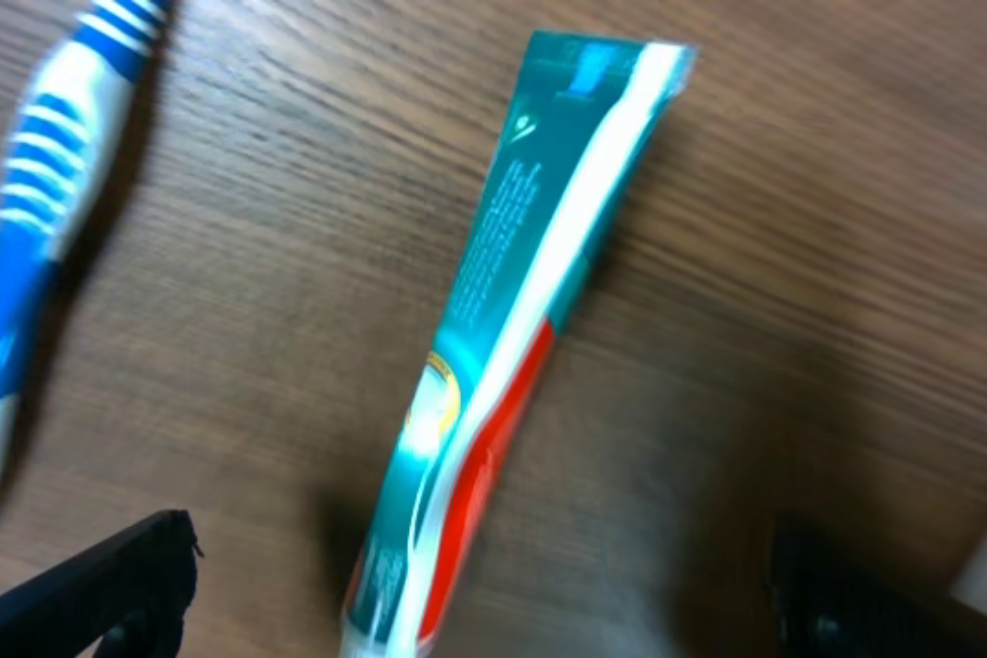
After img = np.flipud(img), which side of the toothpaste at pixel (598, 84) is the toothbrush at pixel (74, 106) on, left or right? left
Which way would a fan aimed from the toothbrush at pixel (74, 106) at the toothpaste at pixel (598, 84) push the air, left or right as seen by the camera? right
